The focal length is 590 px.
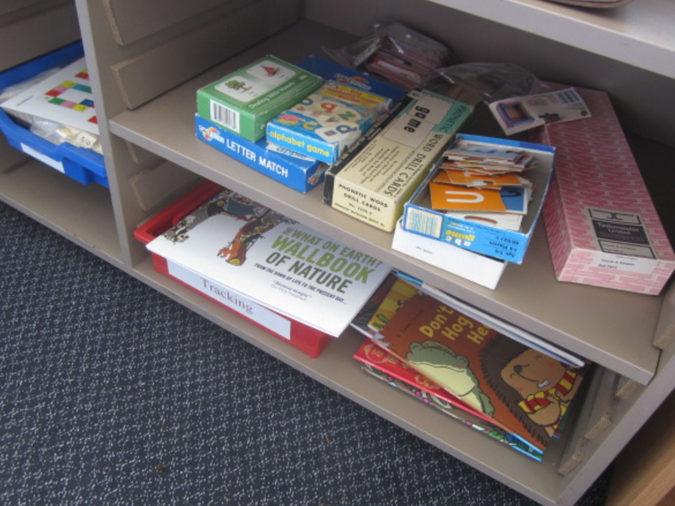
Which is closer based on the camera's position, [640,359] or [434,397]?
[640,359]

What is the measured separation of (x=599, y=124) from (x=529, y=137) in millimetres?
96

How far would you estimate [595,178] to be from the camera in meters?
0.70

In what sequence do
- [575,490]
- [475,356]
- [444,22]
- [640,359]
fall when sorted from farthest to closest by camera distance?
[444,22]
[475,356]
[575,490]
[640,359]

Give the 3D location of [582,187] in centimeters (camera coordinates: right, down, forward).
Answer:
(28, -8, 68)

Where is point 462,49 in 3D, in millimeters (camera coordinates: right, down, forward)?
(200, -326, 944)

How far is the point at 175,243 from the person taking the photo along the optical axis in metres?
0.83

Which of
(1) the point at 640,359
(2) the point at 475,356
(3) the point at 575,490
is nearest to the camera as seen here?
(1) the point at 640,359

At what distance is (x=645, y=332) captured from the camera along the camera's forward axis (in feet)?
1.91

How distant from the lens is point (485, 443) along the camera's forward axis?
75 centimetres

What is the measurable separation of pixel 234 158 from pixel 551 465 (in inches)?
21.4

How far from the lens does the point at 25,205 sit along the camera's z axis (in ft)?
3.25

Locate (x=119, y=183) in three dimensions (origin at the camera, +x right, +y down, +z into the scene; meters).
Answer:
(-0.30, -0.09, 0.81)

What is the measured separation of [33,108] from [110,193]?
0.16m

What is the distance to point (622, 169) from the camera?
72cm

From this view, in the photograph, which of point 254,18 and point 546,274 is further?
point 254,18

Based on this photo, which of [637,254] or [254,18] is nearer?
[637,254]

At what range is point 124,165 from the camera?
0.81 m

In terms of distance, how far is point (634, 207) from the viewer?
655 millimetres

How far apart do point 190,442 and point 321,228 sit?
0.35 meters

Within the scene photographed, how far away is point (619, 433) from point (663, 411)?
0.17m

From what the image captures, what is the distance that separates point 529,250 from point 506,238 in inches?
4.2

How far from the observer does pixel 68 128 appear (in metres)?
0.86
